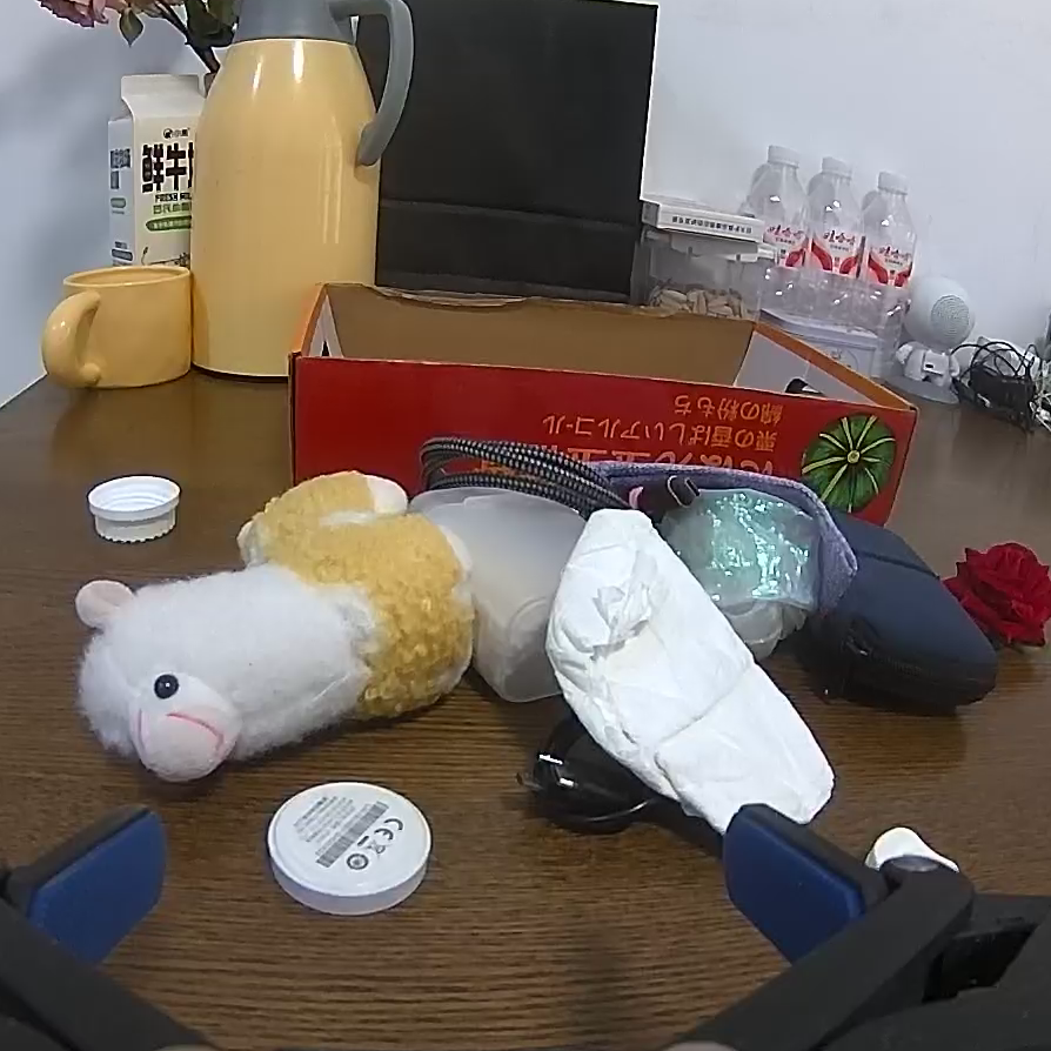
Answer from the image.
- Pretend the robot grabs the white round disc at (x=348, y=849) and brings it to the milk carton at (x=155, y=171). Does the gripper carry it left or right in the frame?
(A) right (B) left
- (B) left
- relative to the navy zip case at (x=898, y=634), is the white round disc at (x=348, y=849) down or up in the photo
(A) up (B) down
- (B) down
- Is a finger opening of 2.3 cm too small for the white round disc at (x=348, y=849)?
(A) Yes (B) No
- (A) Yes
